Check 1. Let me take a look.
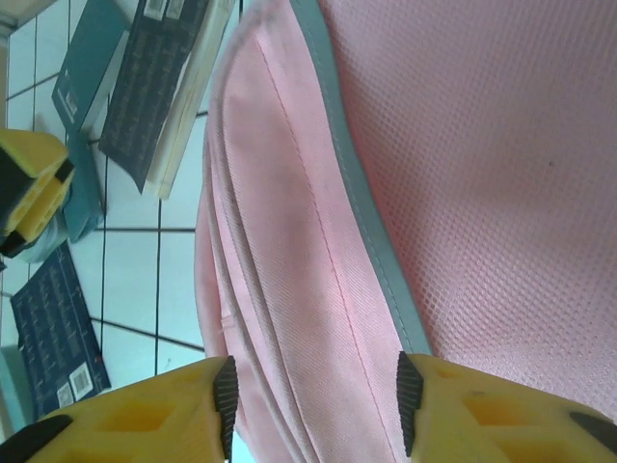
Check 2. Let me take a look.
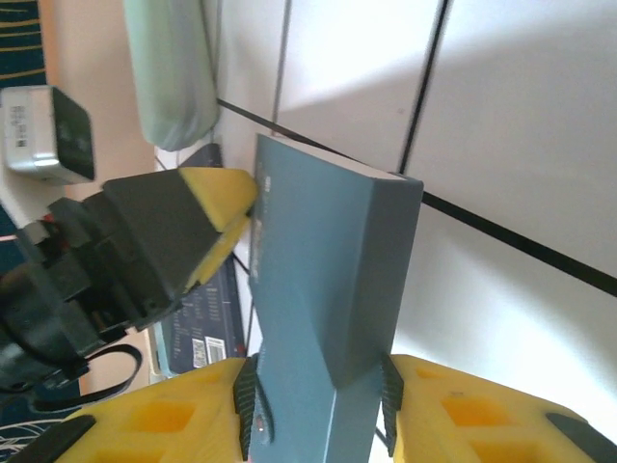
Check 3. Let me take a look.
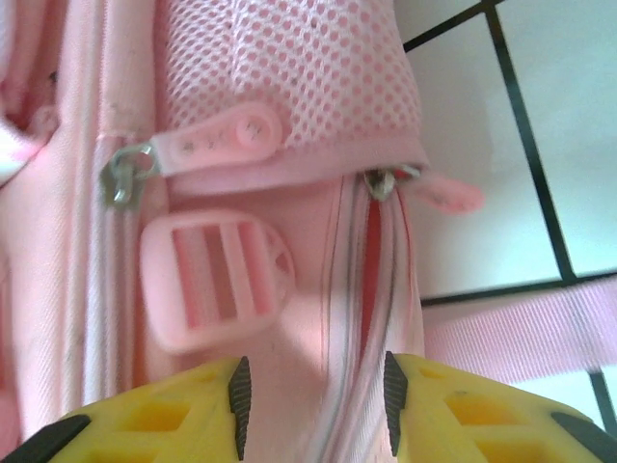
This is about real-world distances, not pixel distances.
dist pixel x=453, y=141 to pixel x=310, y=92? Approximately 7.0 cm
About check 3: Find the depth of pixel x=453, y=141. Approximately 14.1 cm
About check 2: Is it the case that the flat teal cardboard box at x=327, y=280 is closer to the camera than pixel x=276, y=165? Yes
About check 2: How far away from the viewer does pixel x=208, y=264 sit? Approximately 18.8 cm
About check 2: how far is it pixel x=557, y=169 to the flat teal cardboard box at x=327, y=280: Approximately 6.3 cm
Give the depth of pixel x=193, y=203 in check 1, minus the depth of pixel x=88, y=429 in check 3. 26.9 cm
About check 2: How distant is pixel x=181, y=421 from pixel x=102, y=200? Approximately 12.9 cm
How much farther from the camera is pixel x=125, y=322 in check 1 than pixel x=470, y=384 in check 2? 31.5 cm
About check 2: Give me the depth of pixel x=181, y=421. Approximately 7.2 cm
